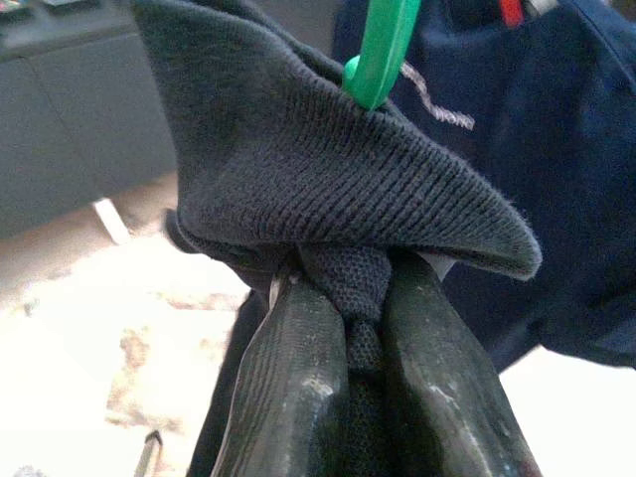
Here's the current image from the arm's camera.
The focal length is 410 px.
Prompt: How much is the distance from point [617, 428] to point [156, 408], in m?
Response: 0.886m

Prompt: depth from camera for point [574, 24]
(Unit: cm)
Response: 23.1cm

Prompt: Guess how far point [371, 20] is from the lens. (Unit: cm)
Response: 5.6cm

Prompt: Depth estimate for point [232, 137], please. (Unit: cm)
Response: 8.7cm

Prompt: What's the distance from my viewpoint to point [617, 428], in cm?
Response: 76.4cm

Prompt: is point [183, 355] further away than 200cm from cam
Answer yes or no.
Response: no

